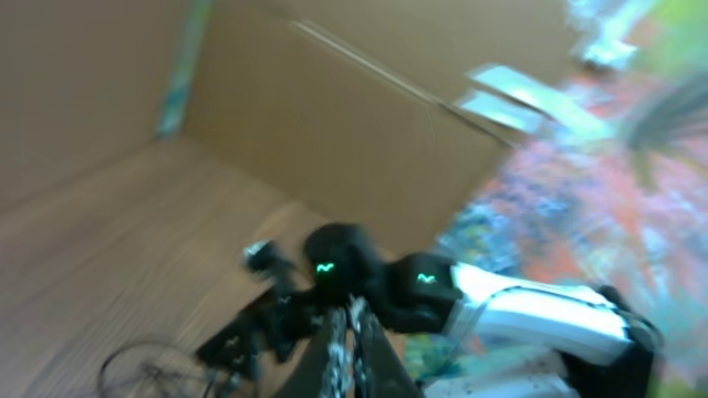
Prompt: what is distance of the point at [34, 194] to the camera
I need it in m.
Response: 0.667

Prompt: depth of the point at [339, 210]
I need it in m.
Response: 1.036

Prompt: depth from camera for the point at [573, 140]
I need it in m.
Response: 0.839

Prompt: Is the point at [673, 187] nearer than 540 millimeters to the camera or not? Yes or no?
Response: No

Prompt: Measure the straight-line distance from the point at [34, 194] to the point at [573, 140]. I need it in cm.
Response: 113.4

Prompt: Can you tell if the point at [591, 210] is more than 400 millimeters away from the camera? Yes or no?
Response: Yes

